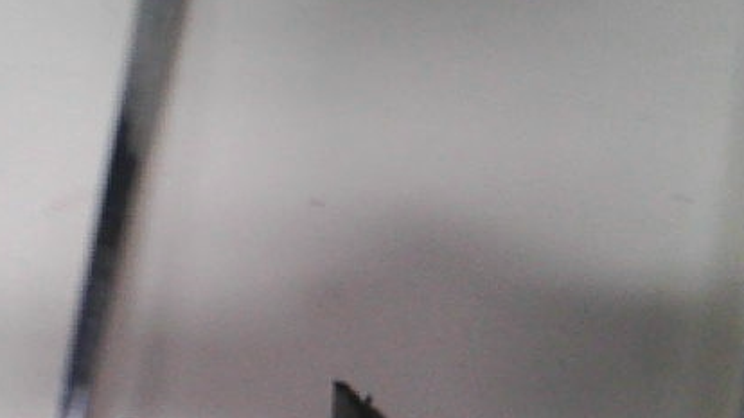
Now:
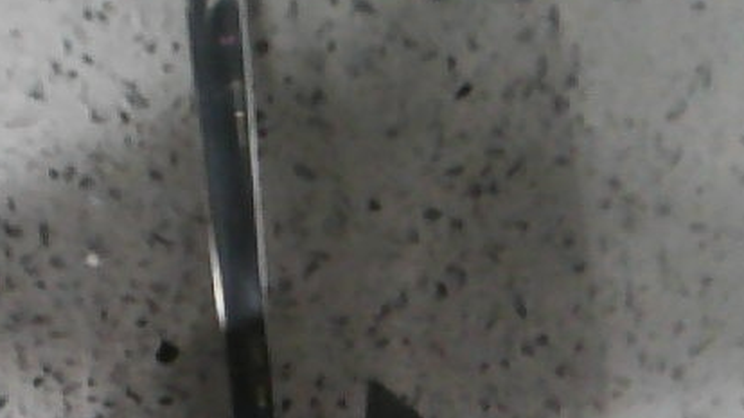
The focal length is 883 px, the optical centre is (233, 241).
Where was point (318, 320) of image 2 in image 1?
out of view
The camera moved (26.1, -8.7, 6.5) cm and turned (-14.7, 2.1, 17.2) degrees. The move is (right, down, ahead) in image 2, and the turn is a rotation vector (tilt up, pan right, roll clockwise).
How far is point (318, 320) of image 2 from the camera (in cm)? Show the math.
In image 1: out of view, so can't triangulate
Depth ≈ 13.0 cm
